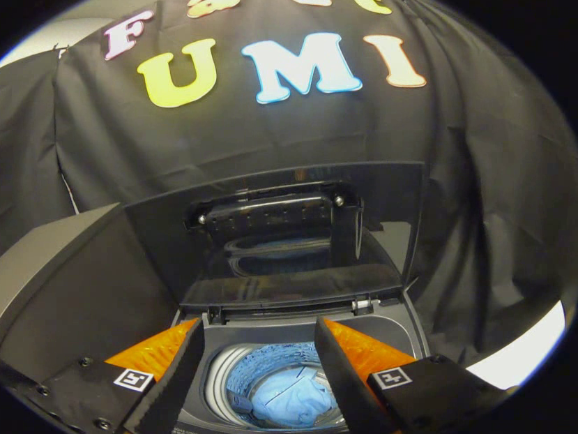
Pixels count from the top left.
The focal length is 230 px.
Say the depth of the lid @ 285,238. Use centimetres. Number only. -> 25.8
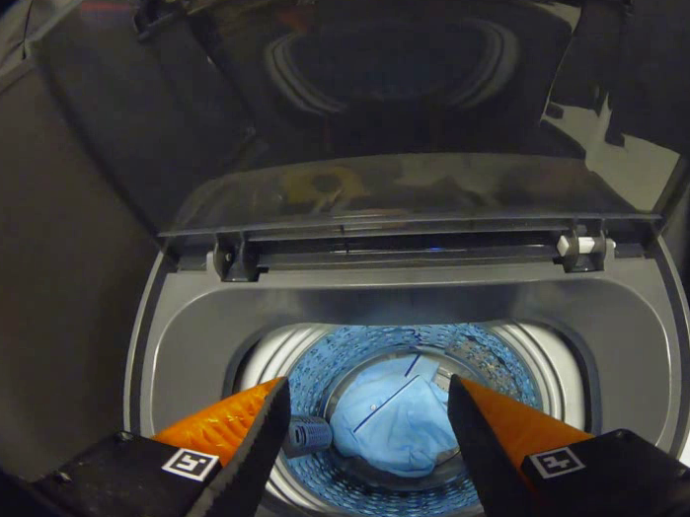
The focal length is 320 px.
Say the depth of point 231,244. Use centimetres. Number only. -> 20.7
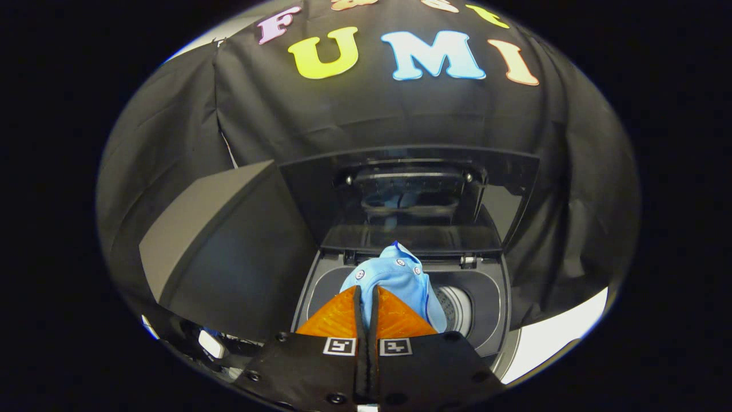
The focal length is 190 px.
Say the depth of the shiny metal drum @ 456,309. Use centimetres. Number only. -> 28.8
